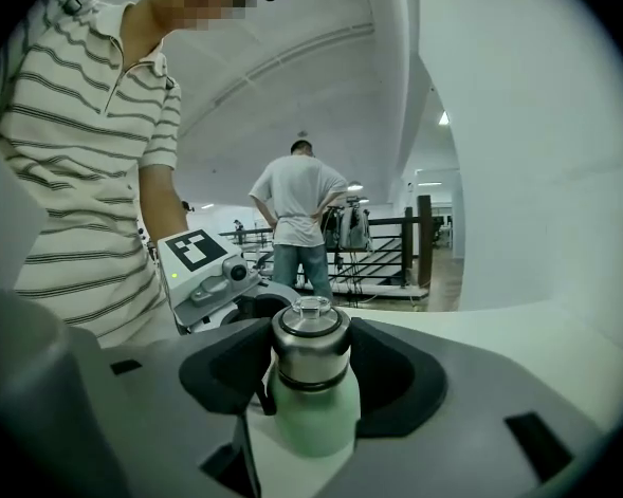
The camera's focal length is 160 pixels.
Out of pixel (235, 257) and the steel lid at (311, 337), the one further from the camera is pixel (235, 257).
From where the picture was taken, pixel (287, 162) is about 113.9 cm away.
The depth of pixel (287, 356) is 9.4 cm.
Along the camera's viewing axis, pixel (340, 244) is 149.1 cm out.
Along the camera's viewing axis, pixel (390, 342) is 7.3 cm out.
